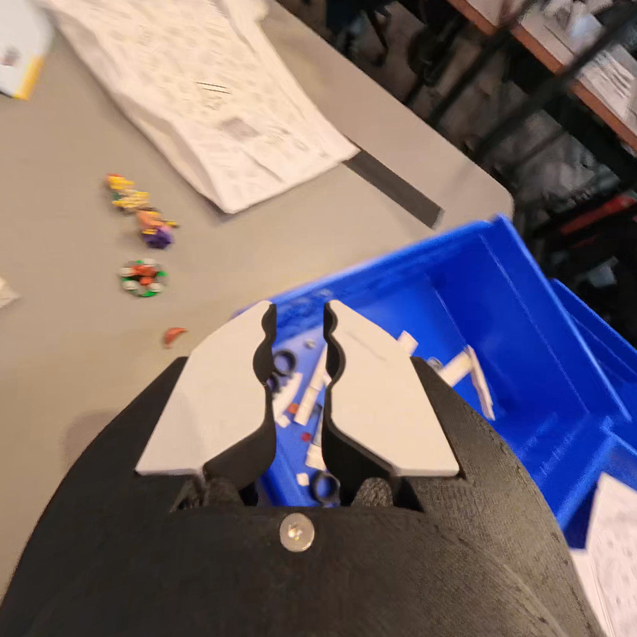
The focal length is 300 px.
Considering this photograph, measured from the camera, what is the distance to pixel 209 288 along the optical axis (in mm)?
263

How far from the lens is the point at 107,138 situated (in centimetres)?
26.5

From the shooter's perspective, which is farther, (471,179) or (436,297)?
(471,179)

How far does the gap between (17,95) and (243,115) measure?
0.20m

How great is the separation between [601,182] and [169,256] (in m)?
3.07

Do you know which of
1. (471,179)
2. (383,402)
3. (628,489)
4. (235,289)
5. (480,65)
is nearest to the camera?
(383,402)

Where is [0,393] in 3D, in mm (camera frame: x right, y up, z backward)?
(-207, -49, -182)

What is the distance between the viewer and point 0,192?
217mm

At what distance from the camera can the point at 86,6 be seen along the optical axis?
0.26 metres

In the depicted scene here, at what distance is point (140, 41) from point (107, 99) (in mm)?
72

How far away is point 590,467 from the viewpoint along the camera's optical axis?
239 millimetres

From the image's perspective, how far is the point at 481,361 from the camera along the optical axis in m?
0.36

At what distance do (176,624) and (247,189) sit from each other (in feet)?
1.02

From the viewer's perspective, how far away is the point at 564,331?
0.29 metres

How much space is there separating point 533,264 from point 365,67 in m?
2.29

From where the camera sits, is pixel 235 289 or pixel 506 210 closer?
pixel 235 289

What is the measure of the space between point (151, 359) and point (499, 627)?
24.1 centimetres

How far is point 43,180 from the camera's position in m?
0.23

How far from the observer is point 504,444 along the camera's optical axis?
7.0 cm

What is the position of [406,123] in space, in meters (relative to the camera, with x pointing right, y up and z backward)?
(0.130, 0.292, -0.465)

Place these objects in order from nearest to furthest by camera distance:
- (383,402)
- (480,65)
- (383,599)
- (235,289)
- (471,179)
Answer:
(383,599) < (383,402) < (235,289) < (471,179) < (480,65)

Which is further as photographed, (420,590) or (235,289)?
(235,289)

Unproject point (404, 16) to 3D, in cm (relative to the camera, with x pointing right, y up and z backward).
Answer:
(64.4, 231.2, -239.1)
